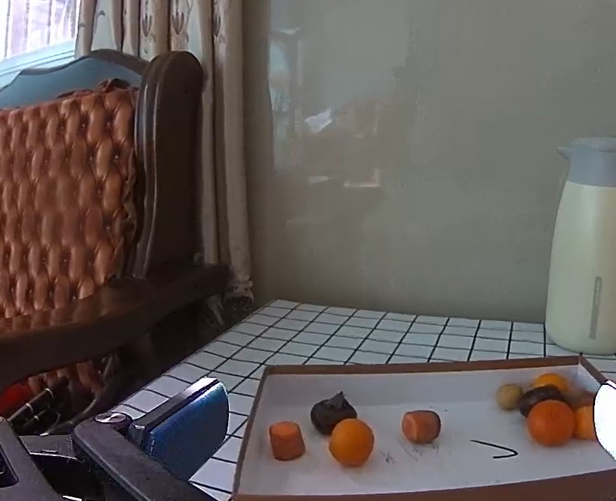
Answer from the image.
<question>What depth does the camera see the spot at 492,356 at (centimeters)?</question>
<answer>67.0</answer>
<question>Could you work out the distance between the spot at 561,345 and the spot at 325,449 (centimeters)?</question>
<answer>36.8</answer>
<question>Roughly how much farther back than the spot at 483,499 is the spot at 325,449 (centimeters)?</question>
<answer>13.7</answer>
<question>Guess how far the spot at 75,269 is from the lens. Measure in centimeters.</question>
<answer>82.2</answer>
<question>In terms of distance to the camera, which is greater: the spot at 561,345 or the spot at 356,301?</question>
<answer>spot at 356,301</answer>
